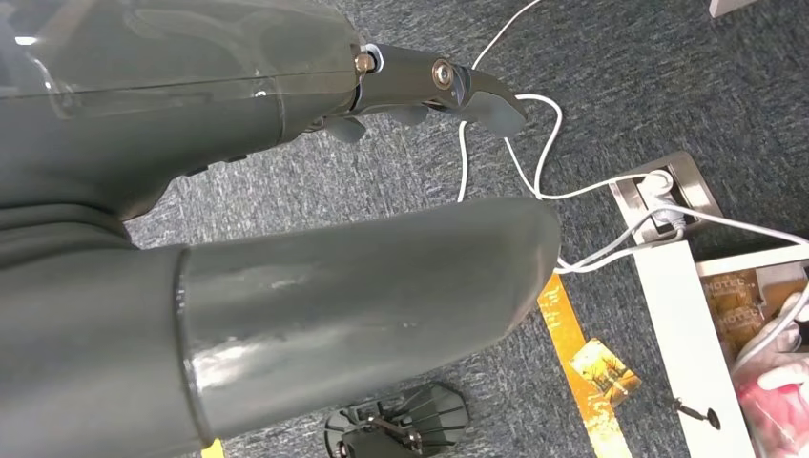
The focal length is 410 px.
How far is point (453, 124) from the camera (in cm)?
68.6
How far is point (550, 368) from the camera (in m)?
0.59
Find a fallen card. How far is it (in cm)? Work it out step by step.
Location: (604, 373)
Edges: (593, 385), (618, 357)
Size in pixels = √((618 − 593)² + (385 − 357)²) = 38 px
Physical size ≈ 5.2 cm
Distance from the camera = focal length × physical size ÷ size in pixels = 410 × 5.2 ÷ 38 = 56.1 cm
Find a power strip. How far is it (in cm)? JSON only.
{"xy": [663, 196], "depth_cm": 57.0}
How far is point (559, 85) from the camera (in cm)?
64.7
